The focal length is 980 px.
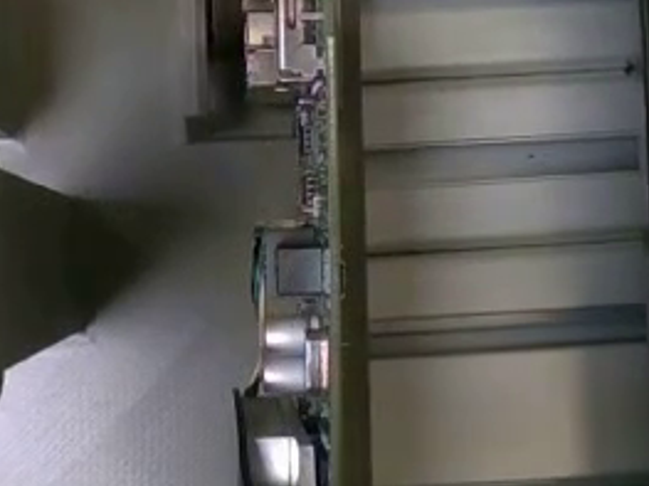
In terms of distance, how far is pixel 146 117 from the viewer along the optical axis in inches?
8.50

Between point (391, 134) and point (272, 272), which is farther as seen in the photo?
point (391, 134)

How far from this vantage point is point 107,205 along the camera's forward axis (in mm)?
214

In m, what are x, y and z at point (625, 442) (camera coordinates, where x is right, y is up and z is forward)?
(0.069, -0.046, 0.233)

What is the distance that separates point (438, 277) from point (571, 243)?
0.104 ft

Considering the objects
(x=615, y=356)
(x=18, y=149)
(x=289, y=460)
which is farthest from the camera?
(x=615, y=356)

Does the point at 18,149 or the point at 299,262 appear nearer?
the point at 299,262

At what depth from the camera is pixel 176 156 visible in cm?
21.7

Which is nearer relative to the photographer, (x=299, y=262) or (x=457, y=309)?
(x=299, y=262)

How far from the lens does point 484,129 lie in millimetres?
230

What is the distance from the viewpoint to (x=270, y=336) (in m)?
0.156

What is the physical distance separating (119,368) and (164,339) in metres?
0.012

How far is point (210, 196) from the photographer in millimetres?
217

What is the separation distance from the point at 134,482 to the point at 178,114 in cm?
8.3

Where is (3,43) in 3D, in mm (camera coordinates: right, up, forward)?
(-68, 43, 203)

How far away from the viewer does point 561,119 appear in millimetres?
232

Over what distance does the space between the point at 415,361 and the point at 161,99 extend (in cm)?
8.3

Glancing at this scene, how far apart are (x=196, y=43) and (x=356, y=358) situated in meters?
0.079

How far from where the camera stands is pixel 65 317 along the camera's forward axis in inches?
7.77

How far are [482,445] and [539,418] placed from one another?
0.015 metres

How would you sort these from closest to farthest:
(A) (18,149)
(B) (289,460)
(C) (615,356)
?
(B) (289,460) → (A) (18,149) → (C) (615,356)

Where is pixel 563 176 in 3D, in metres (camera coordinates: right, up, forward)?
(0.054, 0.015, 0.232)

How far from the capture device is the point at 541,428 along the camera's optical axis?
0.231 m
